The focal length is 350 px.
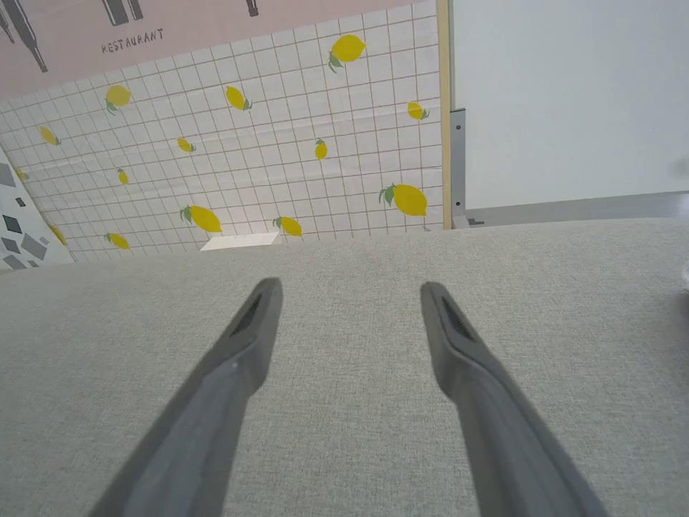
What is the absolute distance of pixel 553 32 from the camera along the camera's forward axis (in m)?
0.82

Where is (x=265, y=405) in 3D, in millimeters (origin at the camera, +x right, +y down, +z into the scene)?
(-51, 94, 225)

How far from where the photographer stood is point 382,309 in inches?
11.40

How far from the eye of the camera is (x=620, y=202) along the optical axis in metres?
1.00

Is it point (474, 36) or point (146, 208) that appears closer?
point (474, 36)

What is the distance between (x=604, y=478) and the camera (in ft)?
0.52

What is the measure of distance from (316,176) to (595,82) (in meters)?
0.73

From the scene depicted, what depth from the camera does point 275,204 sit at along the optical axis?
971 millimetres

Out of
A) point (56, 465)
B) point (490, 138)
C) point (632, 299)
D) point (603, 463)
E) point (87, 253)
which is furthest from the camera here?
point (87, 253)

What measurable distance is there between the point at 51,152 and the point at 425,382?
125.5 cm

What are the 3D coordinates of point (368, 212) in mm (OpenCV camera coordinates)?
(64, -120, 937)

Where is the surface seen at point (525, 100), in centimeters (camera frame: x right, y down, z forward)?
(46.7, -40.6, 90.7)

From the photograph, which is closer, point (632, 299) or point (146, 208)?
point (632, 299)

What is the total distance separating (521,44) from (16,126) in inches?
54.46

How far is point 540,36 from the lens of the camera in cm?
83.0

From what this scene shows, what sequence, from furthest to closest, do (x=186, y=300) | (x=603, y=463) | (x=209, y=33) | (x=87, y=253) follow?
(x=87, y=253) → (x=209, y=33) → (x=186, y=300) → (x=603, y=463)

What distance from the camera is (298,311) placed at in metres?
0.31

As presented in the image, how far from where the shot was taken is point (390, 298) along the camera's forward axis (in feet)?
0.99

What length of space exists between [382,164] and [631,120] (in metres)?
0.65

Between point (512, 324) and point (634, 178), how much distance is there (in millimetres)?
1025

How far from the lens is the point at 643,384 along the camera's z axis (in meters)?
0.19

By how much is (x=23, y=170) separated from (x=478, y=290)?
1368mm

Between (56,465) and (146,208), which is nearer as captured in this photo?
(56,465)
